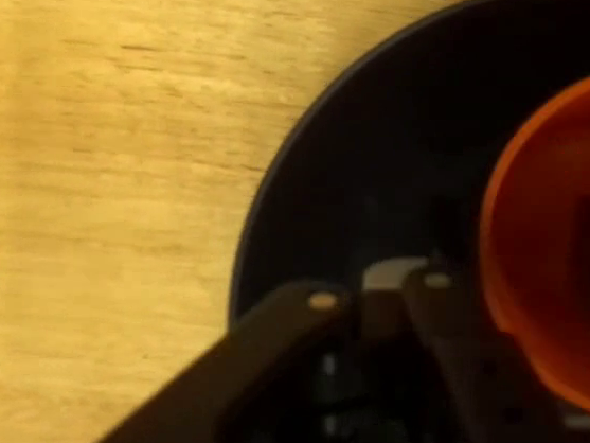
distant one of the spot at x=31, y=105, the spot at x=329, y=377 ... The spot at x=31, y=105
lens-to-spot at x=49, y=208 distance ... 26 centimetres
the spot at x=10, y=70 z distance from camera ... 26 centimetres
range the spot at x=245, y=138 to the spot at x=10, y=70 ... 8 centimetres
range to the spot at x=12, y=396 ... 27 centimetres
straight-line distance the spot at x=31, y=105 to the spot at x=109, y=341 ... 8 centimetres
